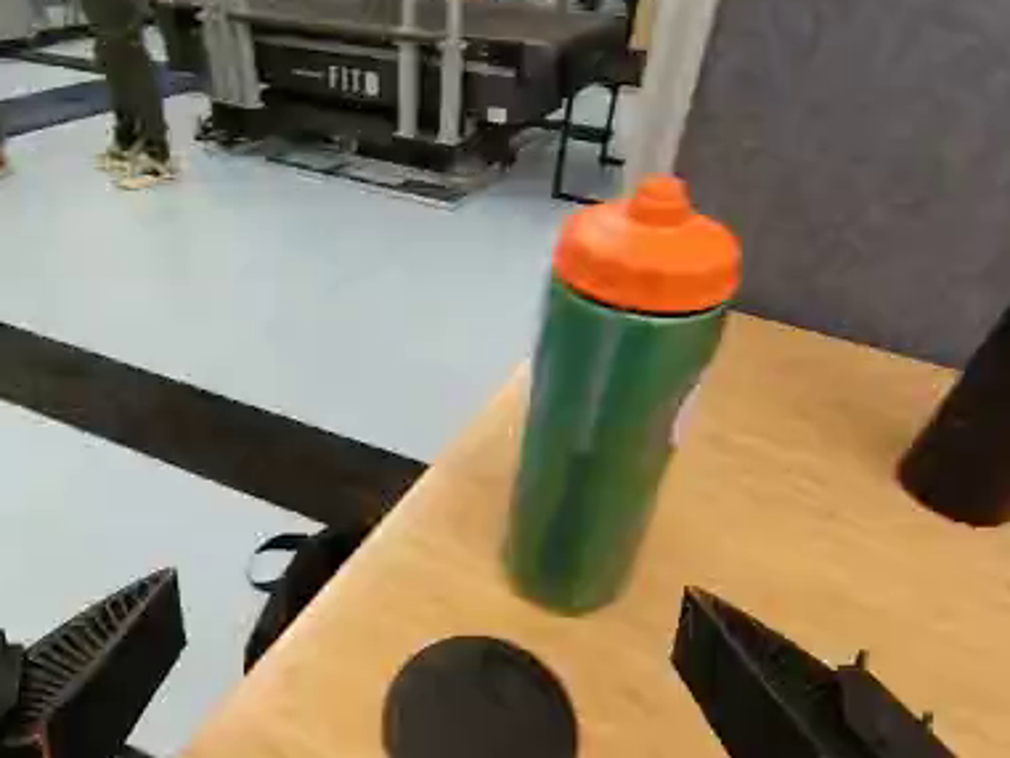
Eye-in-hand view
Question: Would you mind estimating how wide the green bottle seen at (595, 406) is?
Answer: It measures about 6.2 cm.

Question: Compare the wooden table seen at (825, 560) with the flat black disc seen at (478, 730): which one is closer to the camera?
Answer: That would be the flat black disc.

